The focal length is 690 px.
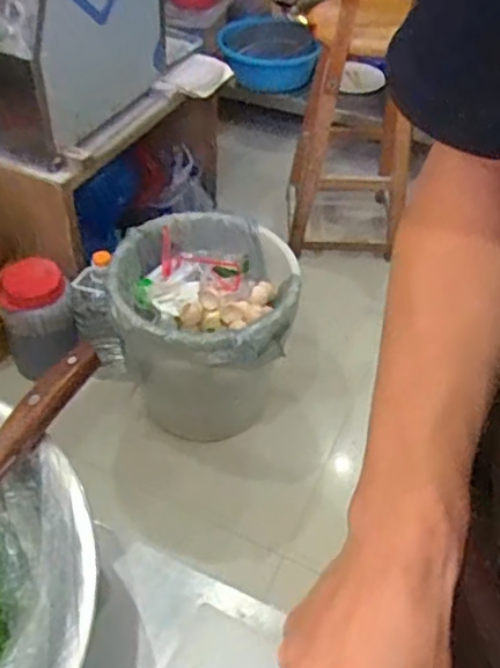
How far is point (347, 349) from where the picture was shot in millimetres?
1599

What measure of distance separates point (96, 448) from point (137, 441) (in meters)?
0.083

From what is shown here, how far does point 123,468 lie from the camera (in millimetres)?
1365

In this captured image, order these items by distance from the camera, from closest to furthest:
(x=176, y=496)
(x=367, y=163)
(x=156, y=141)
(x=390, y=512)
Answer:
(x=390, y=512) < (x=176, y=496) < (x=156, y=141) < (x=367, y=163)

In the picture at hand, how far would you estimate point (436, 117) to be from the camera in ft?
1.097

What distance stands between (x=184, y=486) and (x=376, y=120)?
113.7 centimetres

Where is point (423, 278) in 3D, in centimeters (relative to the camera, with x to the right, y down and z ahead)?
(9.1, -3.0, 37.2)

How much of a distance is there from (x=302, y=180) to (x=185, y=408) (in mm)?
646

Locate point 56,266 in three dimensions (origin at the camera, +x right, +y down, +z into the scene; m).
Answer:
(-0.390, -0.135, 1.371)

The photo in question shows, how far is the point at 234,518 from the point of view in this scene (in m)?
1.337

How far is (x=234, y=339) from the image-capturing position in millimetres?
1202

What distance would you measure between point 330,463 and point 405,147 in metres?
0.763

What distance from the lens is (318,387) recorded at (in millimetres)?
1549

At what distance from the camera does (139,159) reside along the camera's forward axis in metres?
1.506

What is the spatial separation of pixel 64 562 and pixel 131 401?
39.92 inches

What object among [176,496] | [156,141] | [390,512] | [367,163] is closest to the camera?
[390,512]

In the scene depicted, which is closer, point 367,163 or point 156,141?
point 156,141

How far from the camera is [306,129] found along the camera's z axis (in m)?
1.769

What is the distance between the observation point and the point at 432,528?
0.360m

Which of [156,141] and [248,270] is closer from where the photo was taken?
[248,270]

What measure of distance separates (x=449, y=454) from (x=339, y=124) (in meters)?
1.580

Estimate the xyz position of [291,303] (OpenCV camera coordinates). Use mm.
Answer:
(75, -56, 1274)

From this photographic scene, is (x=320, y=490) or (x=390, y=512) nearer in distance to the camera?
(x=390, y=512)
